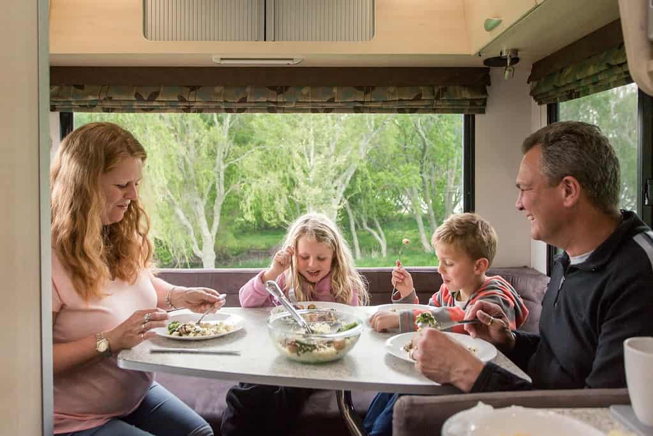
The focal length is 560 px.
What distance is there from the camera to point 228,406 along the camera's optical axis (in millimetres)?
2203

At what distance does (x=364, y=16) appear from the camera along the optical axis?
2961mm

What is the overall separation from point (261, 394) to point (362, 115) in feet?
6.59

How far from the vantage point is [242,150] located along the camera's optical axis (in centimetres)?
356

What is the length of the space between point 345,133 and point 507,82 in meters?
1.06

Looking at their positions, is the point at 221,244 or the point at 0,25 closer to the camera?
the point at 0,25

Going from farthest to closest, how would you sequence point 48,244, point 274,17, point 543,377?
point 274,17, point 543,377, point 48,244

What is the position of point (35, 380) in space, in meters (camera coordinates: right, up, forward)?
(-0.52, -0.29, 1.00)

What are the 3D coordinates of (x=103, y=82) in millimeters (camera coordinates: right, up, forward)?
(-1348, 823, 3391)

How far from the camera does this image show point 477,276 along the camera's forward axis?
2.27 metres

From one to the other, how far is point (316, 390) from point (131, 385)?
0.90m

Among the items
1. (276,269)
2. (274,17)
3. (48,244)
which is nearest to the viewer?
(48,244)

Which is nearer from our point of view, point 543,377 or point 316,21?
point 543,377

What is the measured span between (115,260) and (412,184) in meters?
2.18

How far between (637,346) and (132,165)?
1547 mm

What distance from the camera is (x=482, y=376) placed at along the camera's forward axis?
1315 millimetres

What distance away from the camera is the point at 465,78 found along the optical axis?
339 centimetres

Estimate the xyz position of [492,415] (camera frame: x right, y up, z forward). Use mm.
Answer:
(260, -310, 877)

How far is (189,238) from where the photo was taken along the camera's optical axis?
3.64 metres

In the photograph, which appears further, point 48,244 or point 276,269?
point 276,269

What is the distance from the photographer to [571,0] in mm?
2074

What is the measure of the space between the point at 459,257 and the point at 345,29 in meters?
1.44

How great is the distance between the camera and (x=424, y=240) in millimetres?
3662
